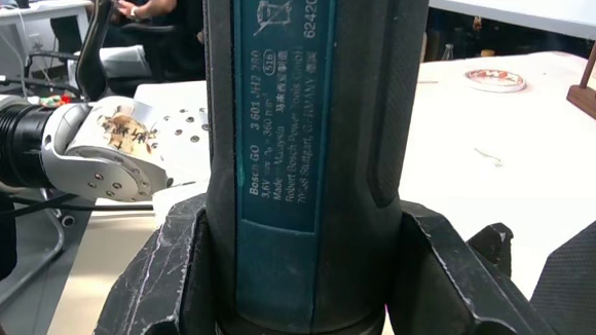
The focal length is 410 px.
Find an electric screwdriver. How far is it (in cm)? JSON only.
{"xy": [313, 61], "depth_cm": 5.8}
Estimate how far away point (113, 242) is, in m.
0.312
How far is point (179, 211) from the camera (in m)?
0.079
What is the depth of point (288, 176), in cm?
6.3
